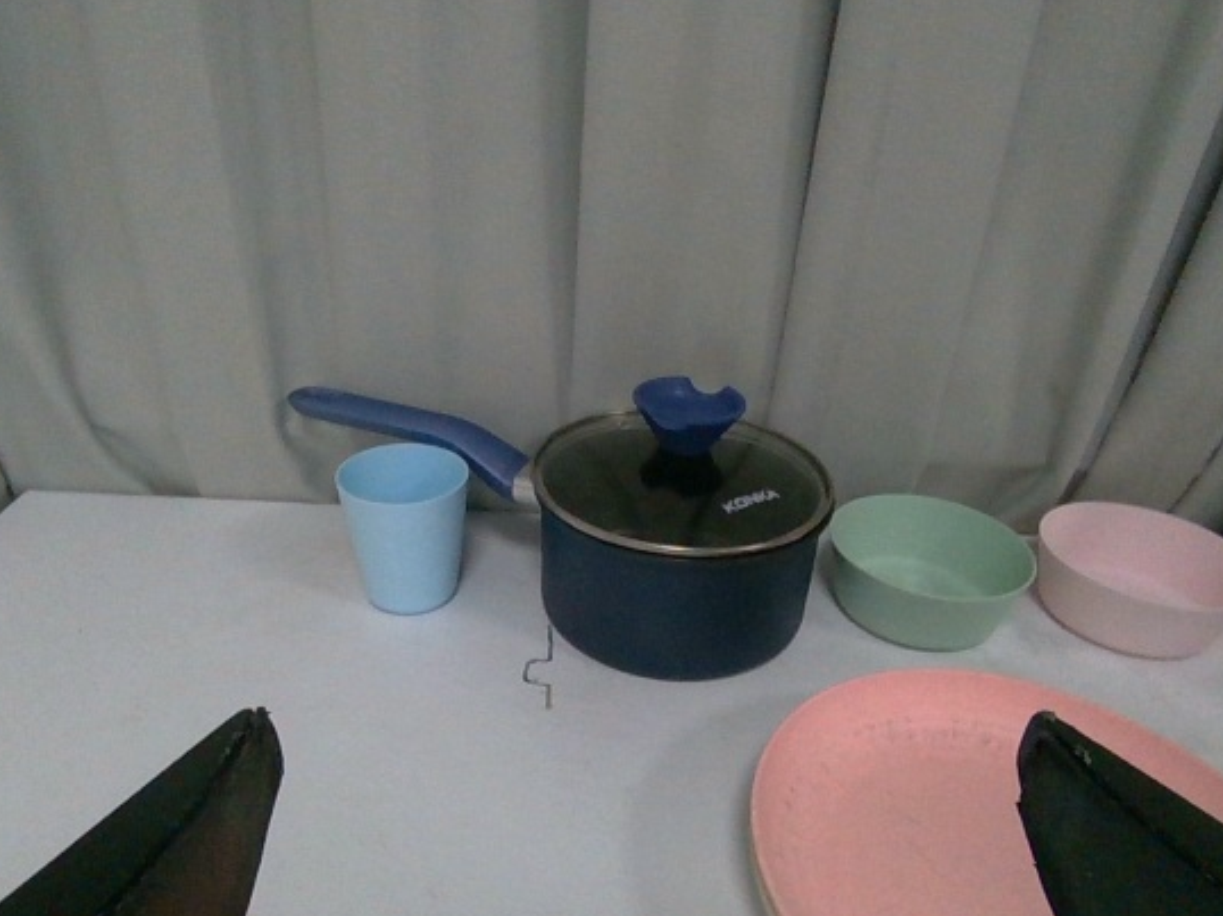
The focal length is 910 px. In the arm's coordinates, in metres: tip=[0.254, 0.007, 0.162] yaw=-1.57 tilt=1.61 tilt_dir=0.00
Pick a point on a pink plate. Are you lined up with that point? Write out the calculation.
Pink plate: pixel (894, 860)
Spot straight below the gripper: below the picture
Gap right in the picture ≈ 0.150 m
Gap up in the picture ≈ 0.195 m
Picture right, in the arm's axes = (cos(yaw), sin(yaw)) = (cos(-1.57), sin(-1.57)) = (0.001, -1.000)
Picture up, in the arm's axes = (-sin(yaw), cos(yaw)) = (1.000, 0.001)
Move = gap right × picture right + gap up × picture up = 0.150 × (0.001, -1.000) + 0.195 × (1.000, 0.001) = (0.195, -0.150) m
Goal = tip + move = (0.254, 0.007) + (0.195, -0.150) = (0.449, -0.143) m
Distance to move = √(0.195² + (-0.150)²) = 0.246 m
Lined up (within 0.02 m)? 0.246 ≥ 0.02, so no
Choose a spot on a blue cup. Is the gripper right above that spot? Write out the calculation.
Blue cup: pixel (419, 571)
Spot straight below the gripper: below the picture
Gap right in the picture ≈ -0.074 m
Gap up in the picture ≈ 0.379 m
Picture right, in the arm's axes = (cos(yaw), sin(yaw)) = (cos(-1.57), sin(-1.57)) = (0.001, -1.000)
Picture up, in the arm's axes = (-sin(yaw), cos(yaw)) = (1.000, 0.001)
Move = gap right × picture right + gap up × picture up = -0.074 × (0.001, -1.000) + 0.379 × (1.000, 0.001) = (0.379, 0.074) m
Goal = tip + move = (0.254, 0.007) + (0.379, 0.074) = (0.633, 0.081) m
Distance to move = √(0.379² + 0.074²) = 0.386 m
Lined up (within 0.02 m)? 0.386 ≥ 0.02, so no
